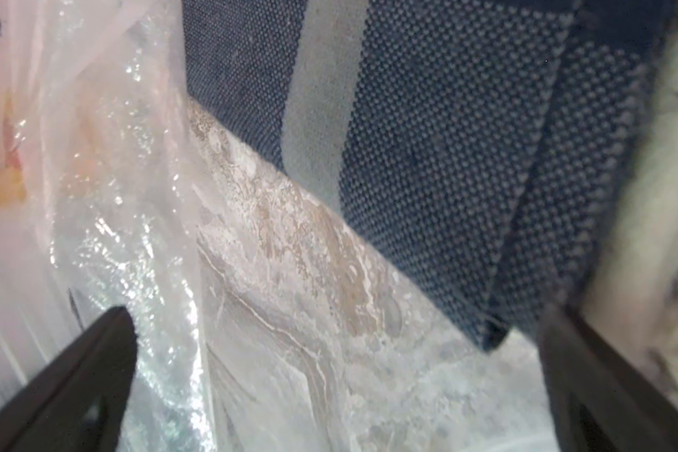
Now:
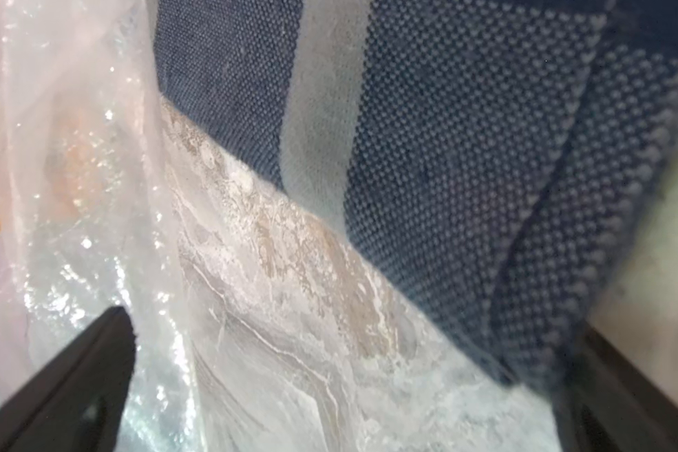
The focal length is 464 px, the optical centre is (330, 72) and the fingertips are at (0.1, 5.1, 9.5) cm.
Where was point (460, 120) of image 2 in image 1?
[444, 107]
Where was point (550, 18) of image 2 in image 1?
[525, 16]
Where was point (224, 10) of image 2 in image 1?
[236, 2]
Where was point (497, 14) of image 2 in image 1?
[479, 11]
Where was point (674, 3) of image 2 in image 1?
[632, 4]
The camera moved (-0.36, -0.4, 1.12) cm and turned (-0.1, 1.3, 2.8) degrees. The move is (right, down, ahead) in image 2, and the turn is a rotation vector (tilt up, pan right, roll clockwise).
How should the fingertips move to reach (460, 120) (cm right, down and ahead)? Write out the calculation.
In image 1: (444, 107)
Lens distortion: small
With the camera's turn undone = (444, 107) rotated by (0.1, -1.3, -2.8) degrees = (434, 101)
Parallax in x = 434 - 460 = -26 px
Pixels from centre = 434 - 330 = 104 px
Depth = (focal length * move right - pixels from centre * move ahead) / parallax = (464 * (-0.36) - 104 * 1.12) / (-26) = (-167.04 - 116.48) / (-26) = -283.52 / (-26) = 10.9 cm
Right of the camera = (x - centre x) * depth / focal length = (460 - 330) * 10.9 / 464 = 3.1 cm
Down from the camera = (y - centre y) * depth / focal length = (120 - 72) * 10.9 / 464 = 1.1 cm
Offset = (right, down, depth) - fingertips = (3.1, 1.1, 10.9) - (0.1, 5.1, 9.5) = (3.0, -4.0, 1.4) cm
Between the fingers? no
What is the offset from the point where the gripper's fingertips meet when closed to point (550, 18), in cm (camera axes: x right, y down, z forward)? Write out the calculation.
In image 1: (525, 16)
Lens distortion: small
With the camera's turn undone = (525, 16) rotated by (0.1, -1.3, -2.8) degrees = (510, 7)
Parallax in x = 510 - 550 = -40 px
Pixels from centre = 510 - 330 = 180 px
Depth = (focal length * move right - pixels from centre * move ahead) / parallax = (464 * (-0.36) - 180 * 1.12) / (-40) = (-167.04 - 201.6) / (-40) = -368.64 / (-40) = 9.2 cm
Right of the camera = (x - centre x) * depth / focal length = (550 - 330) * 9.2 / 464 = 4.4 cm
Down from the camera = (y - centre y) * depth / focal length = (18 - 72) * 9.2 / 464 = -1.1 cm
Offset = (right, down, depth) - fingertips = (4.4, -1.1, 9.2) - (0.1, 5.1, 9.5) = (4.3, -6.2, -0.3) cm
Between the fingers? no
